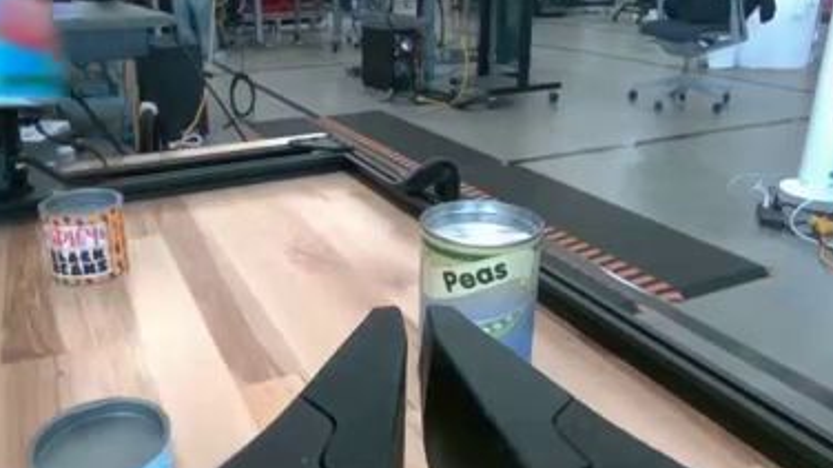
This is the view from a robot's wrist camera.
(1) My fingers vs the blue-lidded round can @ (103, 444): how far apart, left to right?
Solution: Left 5.2 inches
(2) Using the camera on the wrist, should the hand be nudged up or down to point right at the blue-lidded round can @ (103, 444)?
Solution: Down
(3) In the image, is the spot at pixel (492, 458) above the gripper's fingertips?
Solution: No
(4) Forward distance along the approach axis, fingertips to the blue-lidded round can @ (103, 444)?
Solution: 7.6 inches
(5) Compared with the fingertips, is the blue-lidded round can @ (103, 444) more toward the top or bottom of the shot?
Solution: Bottom
